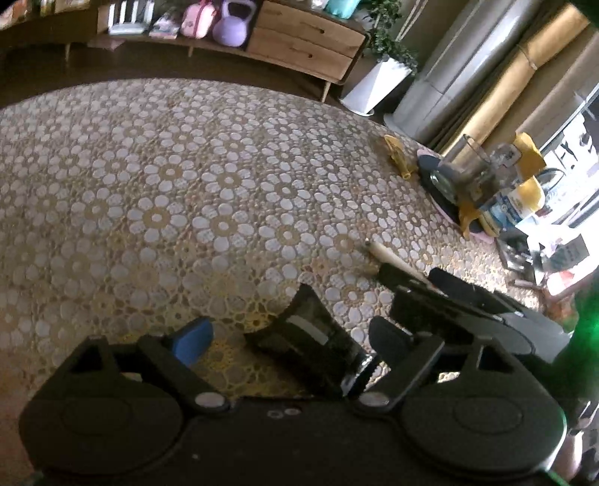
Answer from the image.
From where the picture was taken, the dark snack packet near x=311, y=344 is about 15.0 cm away.
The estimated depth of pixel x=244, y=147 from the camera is 24.0 cm.
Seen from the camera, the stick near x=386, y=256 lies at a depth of 22.8 cm.
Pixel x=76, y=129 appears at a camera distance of 18.3 cm.
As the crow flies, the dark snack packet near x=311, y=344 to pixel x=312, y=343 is 0.1 cm.
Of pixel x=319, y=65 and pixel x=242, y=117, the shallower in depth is pixel x=242, y=117.
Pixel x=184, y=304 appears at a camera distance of 15.8 cm.
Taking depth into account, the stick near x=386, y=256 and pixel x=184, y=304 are 16.3 cm apart.
